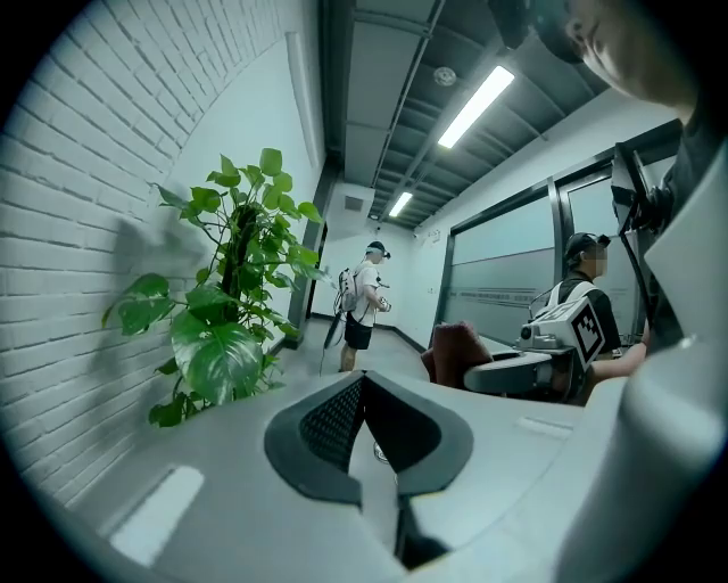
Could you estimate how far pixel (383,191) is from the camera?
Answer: Pixel (383,191) appears at a camera distance of 11.6ft.
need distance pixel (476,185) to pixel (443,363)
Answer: The 3D distance between pixel (476,185) and pixel (443,363) comes to 11.6ft.
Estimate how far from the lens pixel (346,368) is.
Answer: Along the camera's viewing axis, pixel (346,368) is 6.3ft out.
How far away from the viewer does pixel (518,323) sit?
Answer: The range from the camera to pixel (518,323) is 5.1ft.
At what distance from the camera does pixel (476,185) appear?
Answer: Pixel (476,185) has a depth from the camera of 8.0ft.
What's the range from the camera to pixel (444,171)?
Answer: The camera sees pixel (444,171) at a depth of 8.0ft.
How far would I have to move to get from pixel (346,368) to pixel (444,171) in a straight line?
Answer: Between pixel (346,368) and pixel (444,171), the distance is 11.0ft.
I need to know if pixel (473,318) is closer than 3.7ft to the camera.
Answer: no
